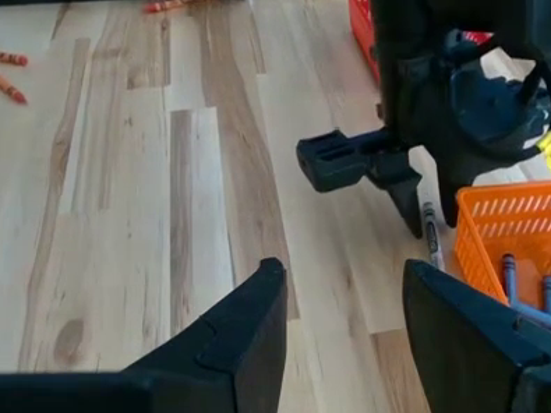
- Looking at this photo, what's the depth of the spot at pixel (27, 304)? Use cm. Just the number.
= 32.5
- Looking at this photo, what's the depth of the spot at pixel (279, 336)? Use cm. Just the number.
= 8.6
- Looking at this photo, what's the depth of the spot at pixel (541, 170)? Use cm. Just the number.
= 39.2
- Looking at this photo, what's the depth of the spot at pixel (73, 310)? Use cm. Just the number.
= 32.2
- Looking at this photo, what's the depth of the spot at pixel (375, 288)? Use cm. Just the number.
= 32.6
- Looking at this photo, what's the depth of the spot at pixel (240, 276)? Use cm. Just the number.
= 33.5
